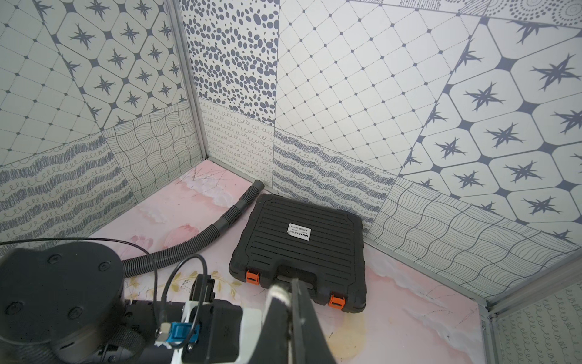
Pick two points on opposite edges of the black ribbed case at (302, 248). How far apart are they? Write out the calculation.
True size ~ 36.0 cm
Endpoints: (243, 231), (364, 266)
Size in pixels = sqrt((364 - 243)**2 + (266 - 231)**2) = 126 px
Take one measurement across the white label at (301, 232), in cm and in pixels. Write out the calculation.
True size ~ 7.0 cm
Endpoints: (288, 228), (310, 235)
Size in pixels = sqrt((310 - 288)**2 + (235 - 228)**2) = 23 px
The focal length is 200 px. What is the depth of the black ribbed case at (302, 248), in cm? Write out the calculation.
Distance = focal length * true size / size in pixels = 200 * 36.0 / 126 = 57.1 cm
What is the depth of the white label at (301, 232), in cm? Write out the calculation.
Distance = focal length * true size / size in pixels = 200 * 7.0 / 23 = 60.9 cm
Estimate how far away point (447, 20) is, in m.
0.37
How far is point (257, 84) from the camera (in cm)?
65.8
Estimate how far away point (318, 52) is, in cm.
51.5
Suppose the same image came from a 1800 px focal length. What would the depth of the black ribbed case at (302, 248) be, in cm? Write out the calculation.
Distance = focal length * true size / size in pixels = 1800 * 36.0 / 126 = 514.3 cm
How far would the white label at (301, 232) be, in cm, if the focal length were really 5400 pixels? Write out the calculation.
Distance = focal length * true size / size in pixels = 5400 * 7.0 / 23 = 1643.5 cm
